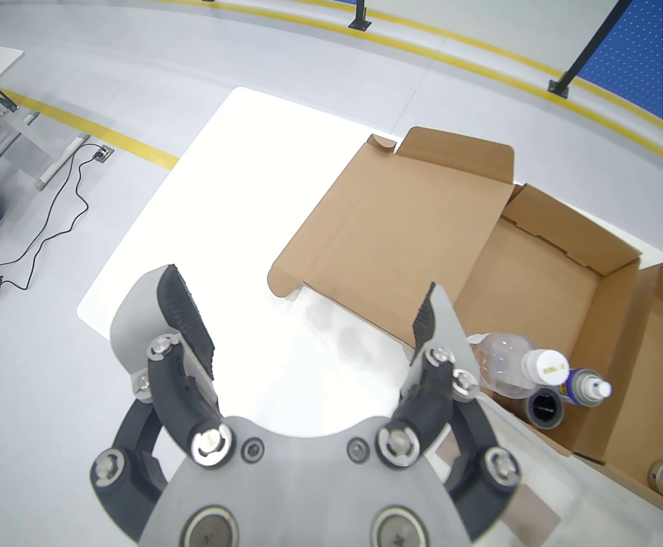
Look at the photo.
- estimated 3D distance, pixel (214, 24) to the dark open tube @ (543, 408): 2980mm
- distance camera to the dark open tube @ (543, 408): 291mm
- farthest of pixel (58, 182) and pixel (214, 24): pixel (214, 24)
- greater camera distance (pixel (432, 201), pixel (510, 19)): pixel (510, 19)
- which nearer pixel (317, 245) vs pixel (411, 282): pixel (411, 282)
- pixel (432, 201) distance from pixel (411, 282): 148mm
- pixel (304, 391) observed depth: 381mm
